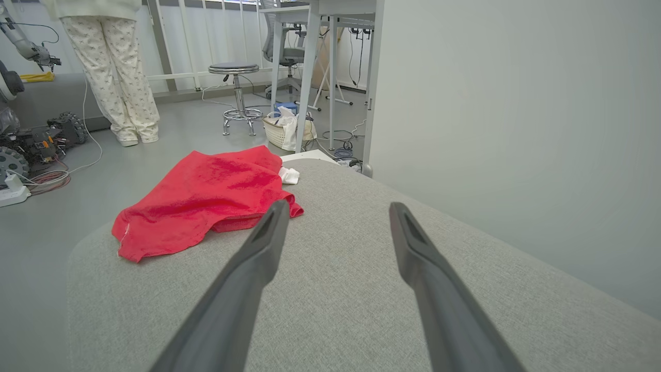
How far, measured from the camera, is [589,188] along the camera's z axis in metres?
0.42

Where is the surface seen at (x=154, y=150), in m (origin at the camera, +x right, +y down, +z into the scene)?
(-1.127, -0.221, 1.603)

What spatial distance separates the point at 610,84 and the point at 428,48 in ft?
1.08

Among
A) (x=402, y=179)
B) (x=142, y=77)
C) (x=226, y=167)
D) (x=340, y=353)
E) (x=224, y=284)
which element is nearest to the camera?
(x=224, y=284)

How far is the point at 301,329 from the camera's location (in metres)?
0.25

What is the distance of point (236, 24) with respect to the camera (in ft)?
8.93

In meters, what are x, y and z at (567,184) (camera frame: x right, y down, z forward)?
(0.434, -0.002, 0.448)

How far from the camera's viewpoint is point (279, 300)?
273 mm

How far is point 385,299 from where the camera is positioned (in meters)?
0.27

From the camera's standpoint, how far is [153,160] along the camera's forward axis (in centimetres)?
146.6

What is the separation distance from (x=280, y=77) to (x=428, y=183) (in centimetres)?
267.9

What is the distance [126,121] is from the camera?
5.191 ft

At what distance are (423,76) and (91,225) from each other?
4.231 ft

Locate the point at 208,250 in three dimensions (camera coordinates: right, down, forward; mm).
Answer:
(-166, 89, 342)

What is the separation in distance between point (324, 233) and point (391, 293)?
4.98 inches

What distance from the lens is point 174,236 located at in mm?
356

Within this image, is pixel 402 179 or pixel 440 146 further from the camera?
pixel 402 179

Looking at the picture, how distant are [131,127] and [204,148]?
49.5 cm

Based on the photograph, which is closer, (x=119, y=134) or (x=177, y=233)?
(x=177, y=233)

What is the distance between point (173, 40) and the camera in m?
2.44

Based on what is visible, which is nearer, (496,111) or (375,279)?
(375,279)

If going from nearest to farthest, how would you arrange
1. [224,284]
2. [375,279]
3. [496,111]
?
[224,284] < [375,279] < [496,111]

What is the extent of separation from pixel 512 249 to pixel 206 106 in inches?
114.23
